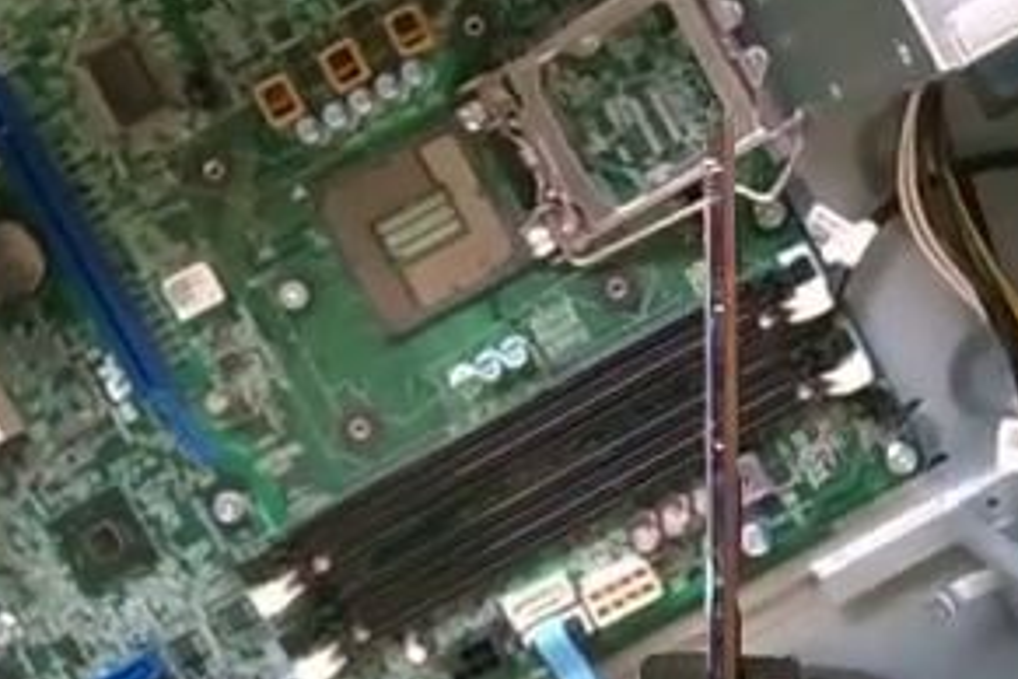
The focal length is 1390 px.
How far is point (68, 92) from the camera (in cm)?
34.7
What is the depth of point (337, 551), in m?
0.351
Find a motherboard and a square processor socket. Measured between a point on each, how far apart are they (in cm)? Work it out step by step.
Motherboard: pixel (215, 239), depth ≈ 35.0 cm
Square processor socket: pixel (425, 239), depth ≈ 35.1 cm
Gap across the image ≈ 5.3 cm
Depth gap = 35.1 − 35.0 = 0.1 cm
Distance = √(gap across the image² + depth gap²) = √(5.3² + 0.1²) = 5.3 cm
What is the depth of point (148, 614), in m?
0.357
